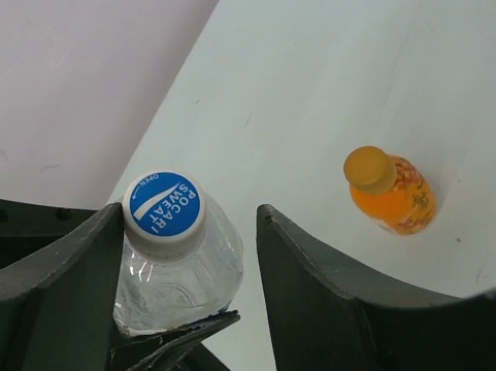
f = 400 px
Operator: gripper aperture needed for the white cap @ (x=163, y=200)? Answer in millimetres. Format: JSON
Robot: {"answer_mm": 28}
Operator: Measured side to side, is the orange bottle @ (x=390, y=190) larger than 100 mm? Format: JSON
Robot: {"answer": false}
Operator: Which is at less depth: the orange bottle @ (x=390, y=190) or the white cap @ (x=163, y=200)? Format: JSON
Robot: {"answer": "white cap"}
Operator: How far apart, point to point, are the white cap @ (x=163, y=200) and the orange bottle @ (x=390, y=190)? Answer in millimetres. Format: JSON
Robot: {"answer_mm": 282}
